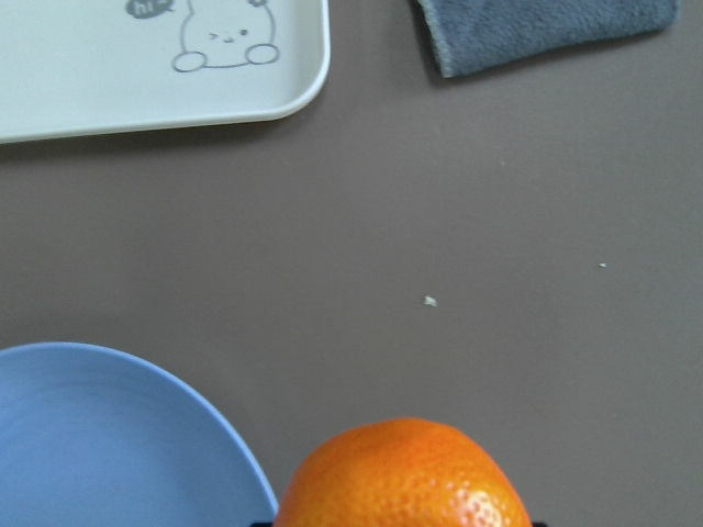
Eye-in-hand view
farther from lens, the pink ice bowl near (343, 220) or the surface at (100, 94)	Pink ice bowl not visible
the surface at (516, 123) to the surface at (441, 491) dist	8 inches
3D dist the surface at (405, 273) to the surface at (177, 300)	5 inches
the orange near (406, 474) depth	5 inches
